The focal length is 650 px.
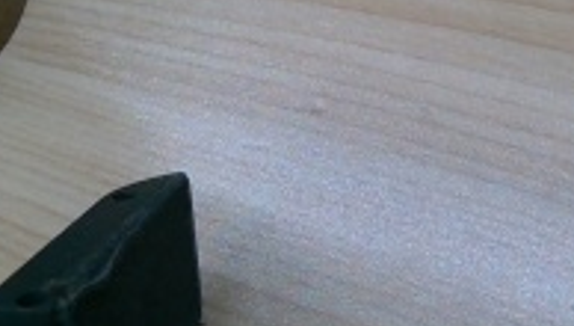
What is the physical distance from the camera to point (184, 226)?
0.087 m

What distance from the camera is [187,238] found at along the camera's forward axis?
0.088 meters

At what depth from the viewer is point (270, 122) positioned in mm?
121

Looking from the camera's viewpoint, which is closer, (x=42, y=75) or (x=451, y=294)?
(x=451, y=294)

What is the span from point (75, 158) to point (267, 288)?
4.4cm

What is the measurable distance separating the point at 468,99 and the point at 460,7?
2.3 centimetres

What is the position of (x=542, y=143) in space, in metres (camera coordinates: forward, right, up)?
(0.111, 0.046, 0.004)

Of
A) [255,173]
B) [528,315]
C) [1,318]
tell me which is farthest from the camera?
[255,173]

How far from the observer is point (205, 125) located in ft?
0.403

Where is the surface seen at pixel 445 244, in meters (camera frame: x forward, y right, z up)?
(0.104, 0.026, -0.014)

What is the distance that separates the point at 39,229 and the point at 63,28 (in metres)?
0.045

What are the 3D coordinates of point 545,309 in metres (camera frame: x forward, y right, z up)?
(0.096, 0.041, -0.023)

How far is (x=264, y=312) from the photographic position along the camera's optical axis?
0.339 ft

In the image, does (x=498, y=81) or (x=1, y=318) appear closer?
(x=1, y=318)

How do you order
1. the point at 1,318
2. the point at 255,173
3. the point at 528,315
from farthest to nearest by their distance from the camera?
the point at 255,173, the point at 528,315, the point at 1,318

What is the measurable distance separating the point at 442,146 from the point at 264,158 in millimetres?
32

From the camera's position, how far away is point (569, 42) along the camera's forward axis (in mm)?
121

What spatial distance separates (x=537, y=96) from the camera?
0.116 metres

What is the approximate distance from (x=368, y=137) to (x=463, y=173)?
0.060 ft

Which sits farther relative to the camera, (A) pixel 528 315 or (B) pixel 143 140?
(B) pixel 143 140

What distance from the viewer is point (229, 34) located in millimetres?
133

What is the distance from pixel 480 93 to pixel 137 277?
7.3cm

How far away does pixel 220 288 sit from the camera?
106 millimetres
